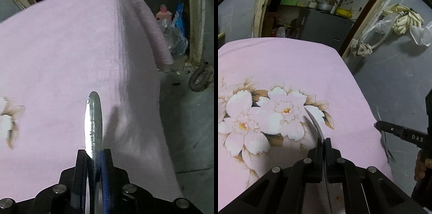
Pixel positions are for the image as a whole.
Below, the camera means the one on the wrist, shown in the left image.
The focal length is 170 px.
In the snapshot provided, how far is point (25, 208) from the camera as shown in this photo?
6.4 centimetres

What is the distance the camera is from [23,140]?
167 millimetres

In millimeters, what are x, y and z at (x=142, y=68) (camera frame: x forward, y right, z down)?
(219, 46, -50)

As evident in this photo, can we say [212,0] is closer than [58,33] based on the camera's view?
No

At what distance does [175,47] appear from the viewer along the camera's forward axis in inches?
34.44

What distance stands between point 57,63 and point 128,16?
0.136m

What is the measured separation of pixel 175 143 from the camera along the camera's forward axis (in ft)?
2.570

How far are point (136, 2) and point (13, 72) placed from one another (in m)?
0.289

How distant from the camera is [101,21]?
22.0 cm

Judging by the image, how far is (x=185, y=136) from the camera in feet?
2.566

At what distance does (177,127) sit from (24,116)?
0.780 m

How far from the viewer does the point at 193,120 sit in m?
0.805

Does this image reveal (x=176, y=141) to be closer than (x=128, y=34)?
No

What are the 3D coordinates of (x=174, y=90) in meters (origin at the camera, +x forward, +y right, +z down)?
(0.909, 0.375, -0.090)

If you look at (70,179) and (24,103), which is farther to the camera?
(24,103)

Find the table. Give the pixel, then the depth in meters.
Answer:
[146, 78], 0.224 meters

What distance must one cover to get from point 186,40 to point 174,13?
0.303 metres

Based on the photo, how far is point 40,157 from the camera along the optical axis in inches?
5.94
